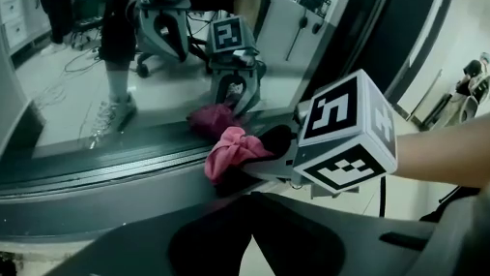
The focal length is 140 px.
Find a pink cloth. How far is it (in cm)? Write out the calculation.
Position in the image: (235, 147)
Edges: (204, 164), (257, 137)
Apparent size = √((257 - 204)² + (164 - 137)²) = 59 px
True size ≈ 8.6 cm
Depth = focal length × true size / apparent size = 140 × 8.6 / 59 = 20.4 cm
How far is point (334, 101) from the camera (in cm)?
10.6
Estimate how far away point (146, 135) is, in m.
0.23
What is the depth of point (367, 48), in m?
0.25
